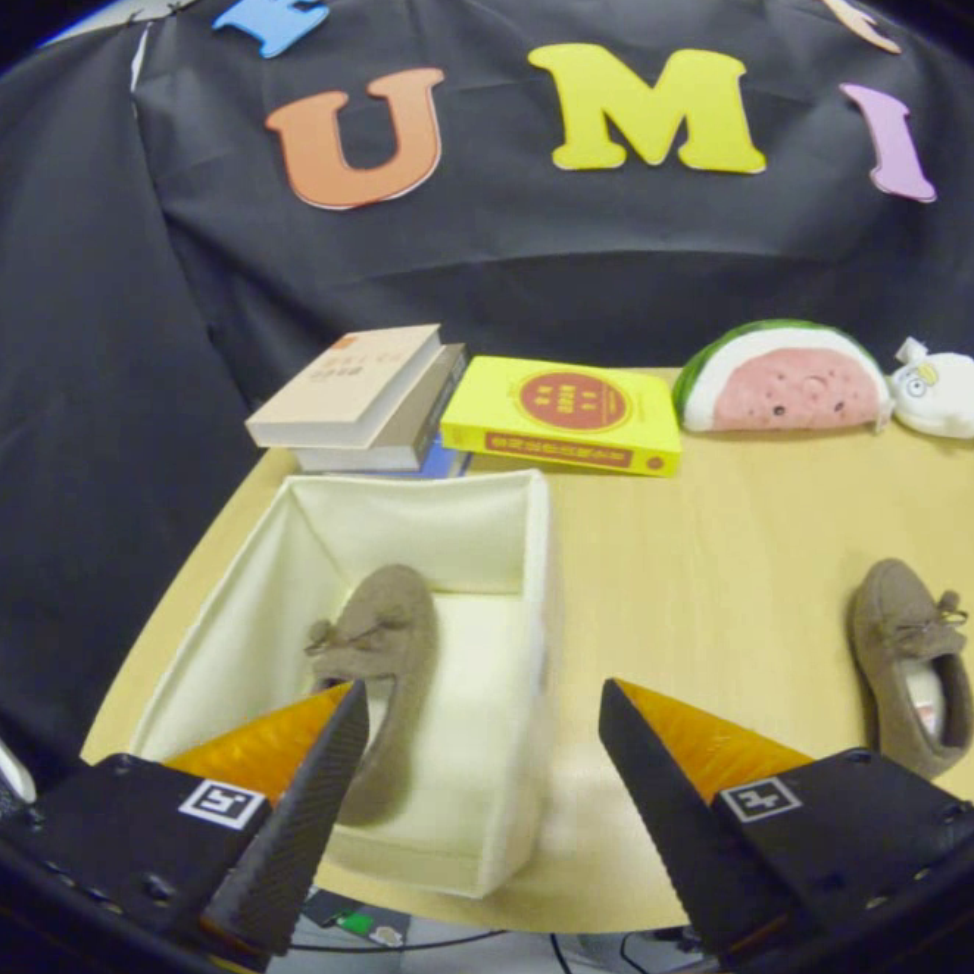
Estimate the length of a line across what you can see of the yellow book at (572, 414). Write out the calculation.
Actual span ≈ 25.8 cm
Endpoints: (452, 398), (677, 428)
Apparent span = √((677 − 452)² + (428 − 398)²) = 227 px
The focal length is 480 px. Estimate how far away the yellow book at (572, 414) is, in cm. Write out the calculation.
Distance from the camera = focal length × actual span / apparent span = 480 × 25.8 / 227 = 54.6 cm
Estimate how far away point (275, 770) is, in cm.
8.2
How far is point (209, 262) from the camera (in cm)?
75.4
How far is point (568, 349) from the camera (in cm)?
80.8
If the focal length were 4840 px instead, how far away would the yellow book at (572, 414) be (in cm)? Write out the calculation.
Distance from the camera = focal length × actual span / apparent span = 4840 × 25.8 / 227 = 550.1 cm
